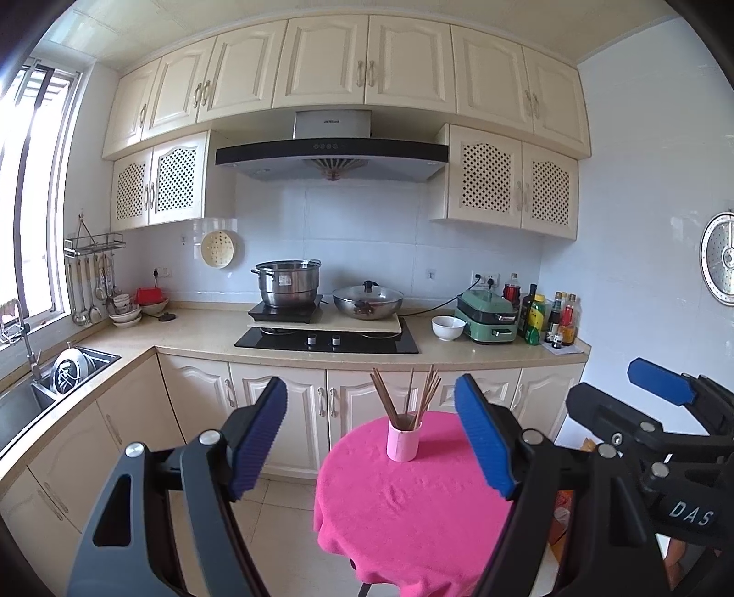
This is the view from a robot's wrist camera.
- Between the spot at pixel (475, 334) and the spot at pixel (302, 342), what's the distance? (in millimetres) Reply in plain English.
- Looks like 750 mm.
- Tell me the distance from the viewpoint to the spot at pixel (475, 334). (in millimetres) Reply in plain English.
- Approximately 1189 mm.
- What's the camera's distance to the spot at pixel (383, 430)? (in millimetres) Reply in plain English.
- Close to 772 mm.
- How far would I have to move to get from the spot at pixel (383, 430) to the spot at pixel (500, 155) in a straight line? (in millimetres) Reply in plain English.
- Roughly 1219 mm in a straight line.
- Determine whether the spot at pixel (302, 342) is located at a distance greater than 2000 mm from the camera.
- nope
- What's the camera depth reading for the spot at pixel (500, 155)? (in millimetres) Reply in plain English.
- About 1051 mm from the camera.
